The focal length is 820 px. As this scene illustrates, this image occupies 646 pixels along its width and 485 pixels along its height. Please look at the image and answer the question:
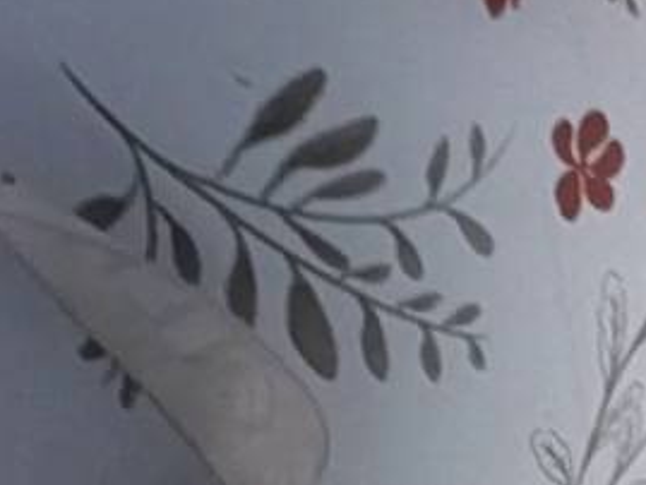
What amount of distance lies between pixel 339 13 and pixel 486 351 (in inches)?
2.04

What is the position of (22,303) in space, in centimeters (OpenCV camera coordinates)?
(-3.4, 0.8, 8.9)

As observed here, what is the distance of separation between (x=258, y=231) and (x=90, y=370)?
0.087ft

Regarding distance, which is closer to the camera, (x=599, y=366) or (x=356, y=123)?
(x=356, y=123)

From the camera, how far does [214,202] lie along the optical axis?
3.84 inches

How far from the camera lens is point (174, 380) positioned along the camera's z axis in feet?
0.318

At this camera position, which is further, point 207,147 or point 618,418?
point 618,418

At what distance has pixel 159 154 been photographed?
95 millimetres

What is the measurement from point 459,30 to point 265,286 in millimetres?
45

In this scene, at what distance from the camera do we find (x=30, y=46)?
0.286 ft

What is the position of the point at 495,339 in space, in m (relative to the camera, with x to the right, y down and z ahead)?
(0.025, 0.014, 0.117)

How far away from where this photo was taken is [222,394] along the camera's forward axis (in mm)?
100

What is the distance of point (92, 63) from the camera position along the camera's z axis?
0.296ft

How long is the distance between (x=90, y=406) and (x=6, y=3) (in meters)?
0.048

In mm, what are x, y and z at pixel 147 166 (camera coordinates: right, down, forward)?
(-20, -9, 94)

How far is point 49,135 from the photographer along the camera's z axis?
0.292ft

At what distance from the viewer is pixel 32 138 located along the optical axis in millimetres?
88

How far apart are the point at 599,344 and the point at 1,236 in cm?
9.0

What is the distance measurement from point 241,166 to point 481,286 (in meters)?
0.039

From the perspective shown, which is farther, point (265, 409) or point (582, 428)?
point (582, 428)

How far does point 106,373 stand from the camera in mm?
93
